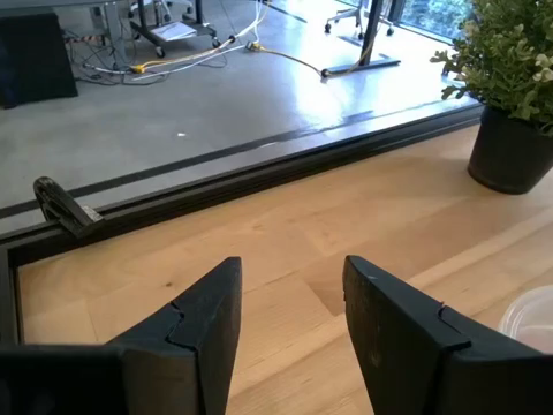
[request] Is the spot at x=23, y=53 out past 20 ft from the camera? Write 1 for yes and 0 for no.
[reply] 0
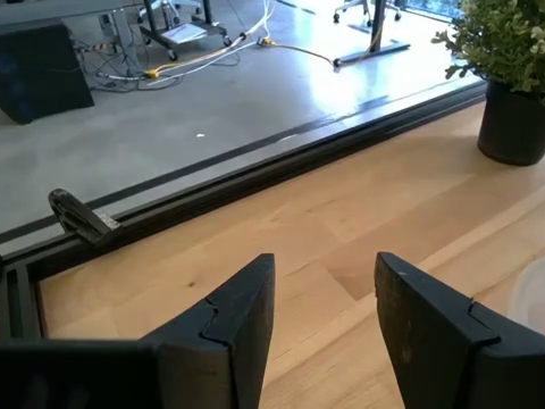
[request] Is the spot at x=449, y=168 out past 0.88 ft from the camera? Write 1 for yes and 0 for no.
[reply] 1
